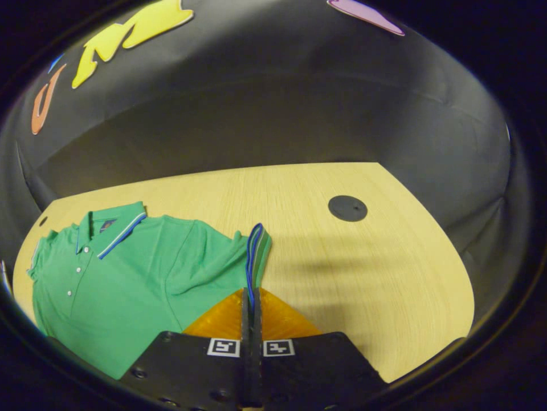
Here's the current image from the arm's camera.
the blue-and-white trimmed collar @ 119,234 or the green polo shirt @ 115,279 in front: green polo shirt
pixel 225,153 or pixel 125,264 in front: pixel 125,264
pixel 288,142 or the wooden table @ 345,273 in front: wooden table @ 345,273
